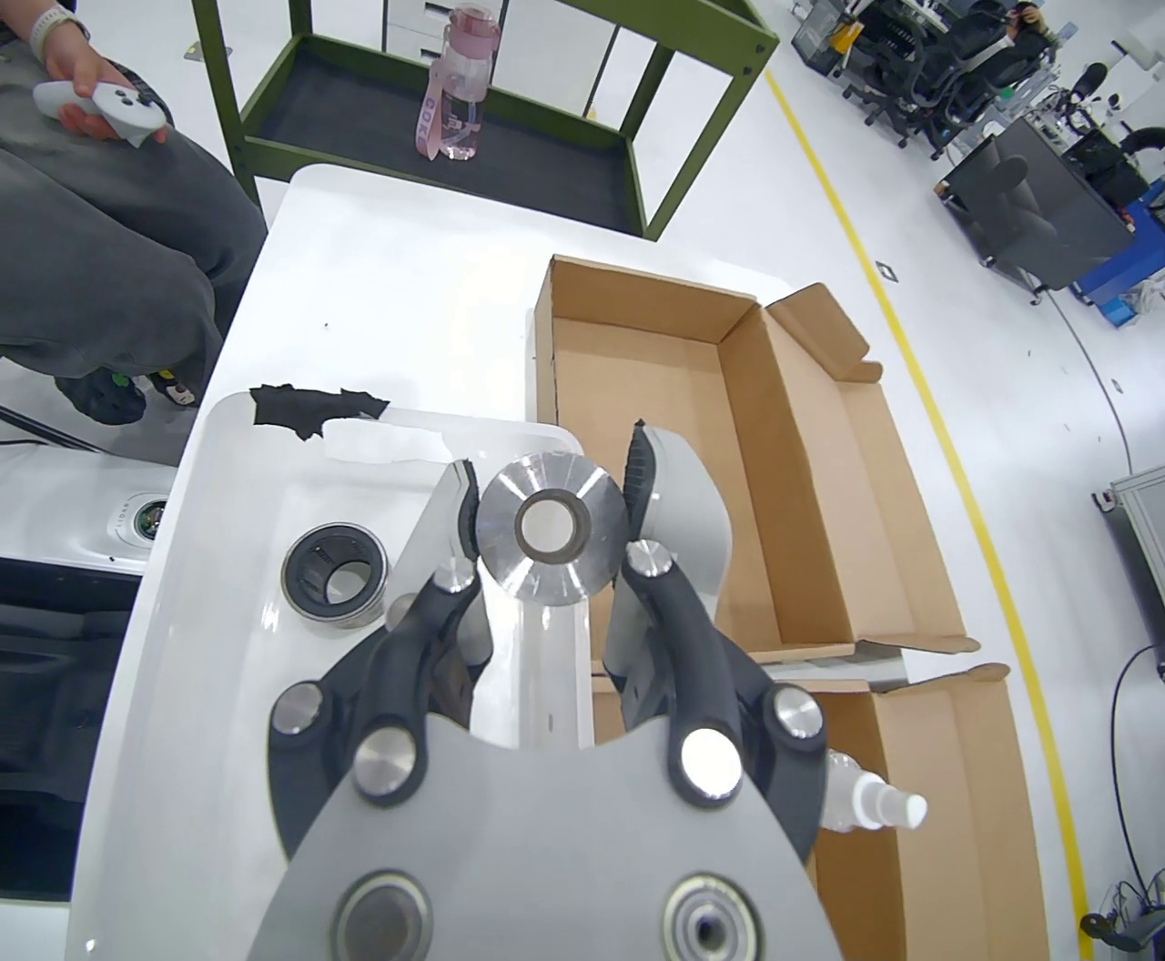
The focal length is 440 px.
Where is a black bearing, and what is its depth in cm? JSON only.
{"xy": [335, 576], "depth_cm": 26.2}
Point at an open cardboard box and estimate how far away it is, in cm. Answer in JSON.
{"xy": [755, 498], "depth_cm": 39.8}
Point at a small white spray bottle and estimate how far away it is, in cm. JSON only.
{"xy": [871, 803], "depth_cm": 19.9}
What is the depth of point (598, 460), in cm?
37.4
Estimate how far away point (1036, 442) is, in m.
1.89
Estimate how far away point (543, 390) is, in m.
0.35
